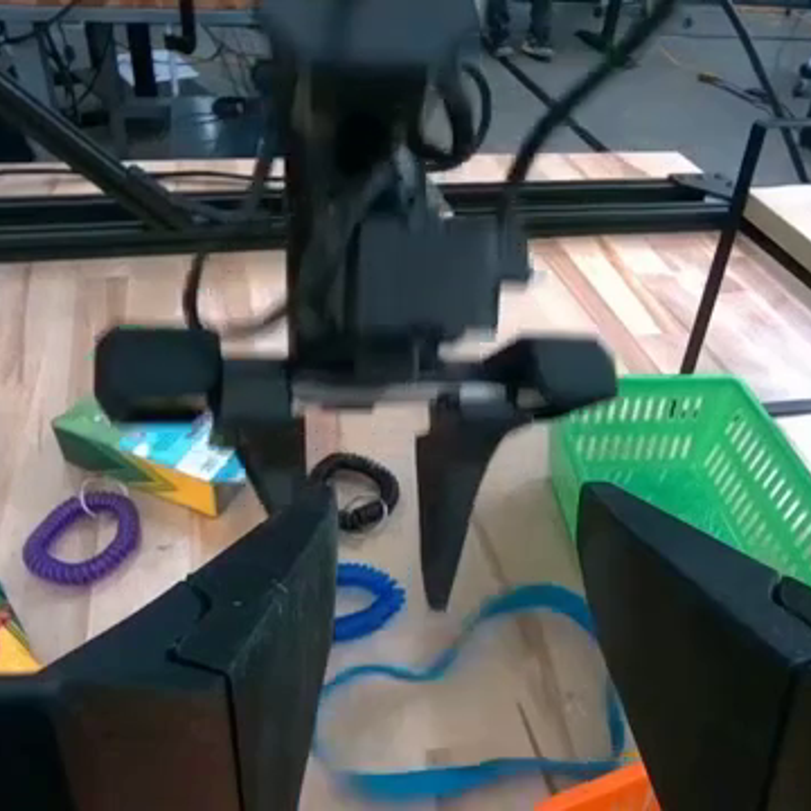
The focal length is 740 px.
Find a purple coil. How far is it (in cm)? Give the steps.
Pixel: (55, 571)
Edge pixels: (36, 575), (131, 504)
Span in pixels = √((131 - 36)² + (575 - 504)²) = 119 px
True span ≈ 5.2 cm
Depth = focal length · true span / span in pixels = 740 · 5.2 / 119 = 32.3 cm
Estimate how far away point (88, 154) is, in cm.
51.4
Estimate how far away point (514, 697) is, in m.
0.308
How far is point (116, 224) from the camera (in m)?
0.569
